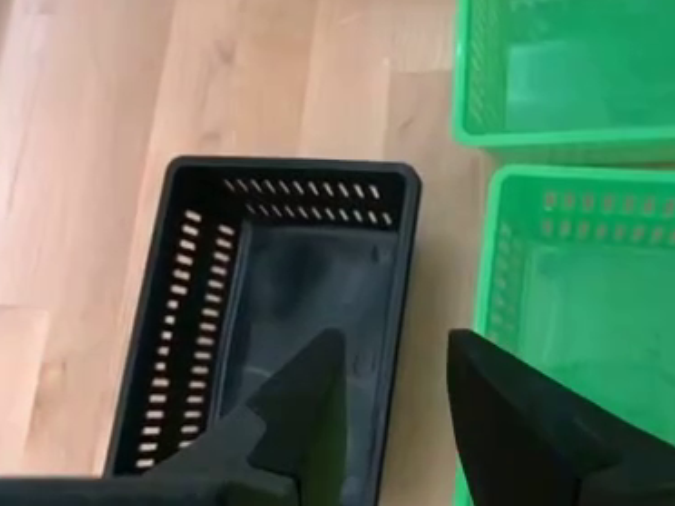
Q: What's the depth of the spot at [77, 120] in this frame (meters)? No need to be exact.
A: Approximately 0.36 m
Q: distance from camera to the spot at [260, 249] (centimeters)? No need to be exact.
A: Approximately 30 cm
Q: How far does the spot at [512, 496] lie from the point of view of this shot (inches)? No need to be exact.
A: Approximately 3 in
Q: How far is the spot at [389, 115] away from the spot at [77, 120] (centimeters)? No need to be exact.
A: Approximately 20 cm
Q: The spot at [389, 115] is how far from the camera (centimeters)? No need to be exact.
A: Approximately 30 cm
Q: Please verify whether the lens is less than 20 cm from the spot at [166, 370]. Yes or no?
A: No
